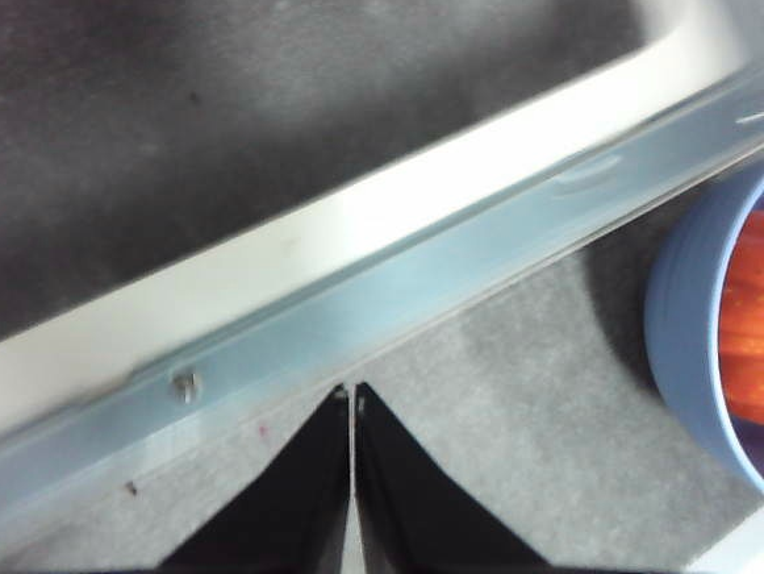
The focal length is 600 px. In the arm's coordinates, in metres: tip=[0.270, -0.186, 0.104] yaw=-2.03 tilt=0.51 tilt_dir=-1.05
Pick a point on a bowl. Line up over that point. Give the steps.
Bowl: pixel (692, 263)
Going straight down, the gripper lands at: (311, 376)
Gap right in the image ≈ 0.137 m
Gap up in the image ≈ 0.032 m
Image right, in the arm's axes = (cos(yaw), sin(yaw)) = (cos(-2.03), sin(-2.03)) = (-0.443, -0.896)
Image up, in the arm's axes = (-sin(yaw), cos(yaw)) = (0.896, -0.443)
Move = gap right × image right + gap up × image up = 0.137 × (-0.443, -0.896) + 0.032 × (0.896, -0.443) = (-0.032, -0.137) m
Target = tip + move = (0.270, -0.186) + (-0.032, -0.137) = (0.238, -0.323) m
Distance to move = √((-0.032)² + (-0.137)²) = 0.141 m
Lined up before moving (within 0.02 m)? 0.141 ≥ 0.02, so no
